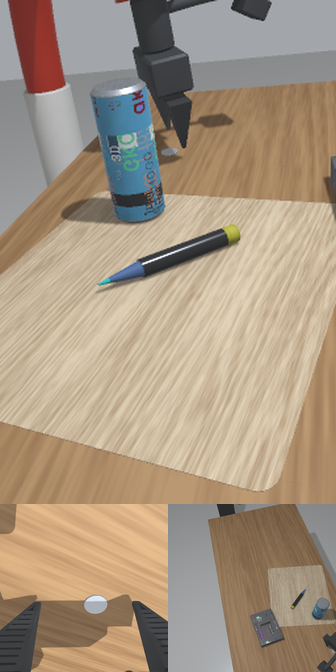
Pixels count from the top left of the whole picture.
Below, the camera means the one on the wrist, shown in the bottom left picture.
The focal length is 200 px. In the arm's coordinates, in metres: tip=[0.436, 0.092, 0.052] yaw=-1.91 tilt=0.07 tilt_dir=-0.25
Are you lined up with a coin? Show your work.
Coin: at (95, 604)
Spot straight below the gripper: (86, 592)
Error right in the image ~ 0.009 m
Error up in the image ~ -0.012 m
Image right, in the arm's axes = (cos(yaw), sin(yaw)) = (cos(-1.91), sin(-1.91)) = (-0.333, -0.943)
Image up, in the arm's axes = (-sin(yaw), cos(yaw)) = (0.943, -0.333)
Move = error right * image right + error up * image up = 0.009 * (-0.333, -0.943) + (-0.012) * (0.943, -0.333) = (-0.014, -0.004) m
Target = tip + move = (0.436, 0.092) + (-0.014, -0.004) = (0.422, 0.088) m
Length of the move = sqrt((-0.014)**2 + (-0.004)**2) = 0.015 m
Lined up (within 0.02 m)? 0.015 < 0.02, so yes
